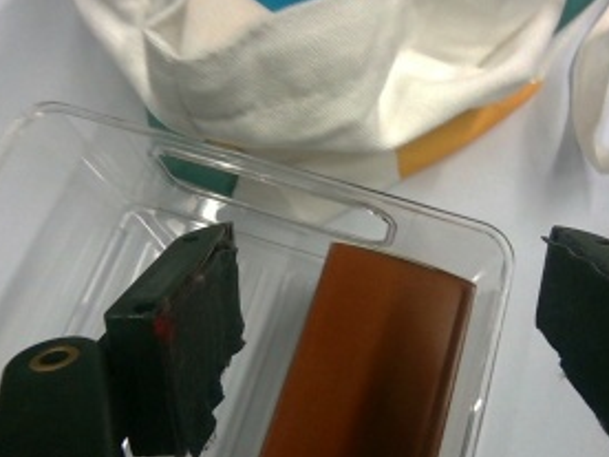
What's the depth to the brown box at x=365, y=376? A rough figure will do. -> Approximately 139 mm
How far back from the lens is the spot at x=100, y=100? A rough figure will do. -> Approximately 253 mm
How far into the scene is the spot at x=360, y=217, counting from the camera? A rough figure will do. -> Approximately 221 mm
